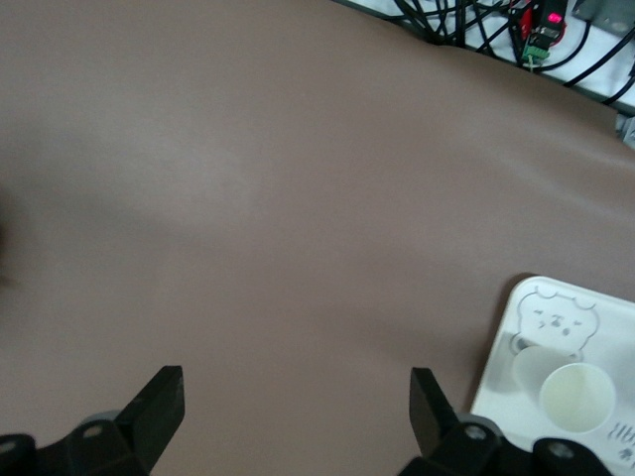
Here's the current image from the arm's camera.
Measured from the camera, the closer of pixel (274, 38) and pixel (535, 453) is pixel (535, 453).
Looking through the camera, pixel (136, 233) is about 47.0 cm away.
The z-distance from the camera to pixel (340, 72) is 45.6 cm.
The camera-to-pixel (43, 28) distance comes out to 45.4 cm.
